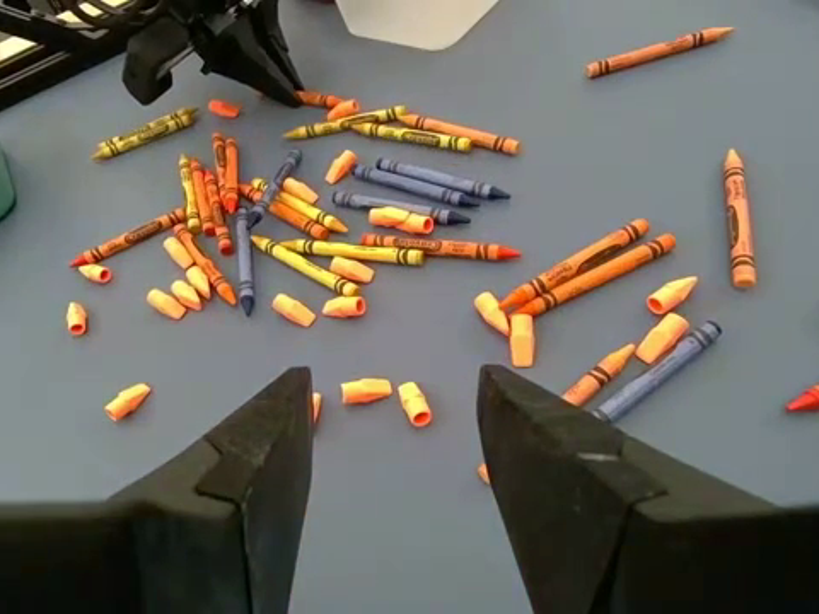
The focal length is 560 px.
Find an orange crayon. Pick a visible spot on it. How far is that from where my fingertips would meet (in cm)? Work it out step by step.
Where the fingertips would meet: at (399, 400), depth: about 10.9 cm
Orange crayon: at (645, 253), depth: about 27.7 cm
Ahead = object depth - fingertip depth = 27.7 - 10.9 = 16.8 cm
Right of the fingertips: about 14.0 cm
Down from the fingertips: about -4.5 cm
Straight-line distance = sqrt(ahead^2 + right^2 + down^2) = sqrt(16.8^2 + 14.0^2 + (-4.5)^2) = 22.3 cm
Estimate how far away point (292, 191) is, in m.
0.376
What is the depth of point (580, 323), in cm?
27.2
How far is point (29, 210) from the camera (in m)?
0.462
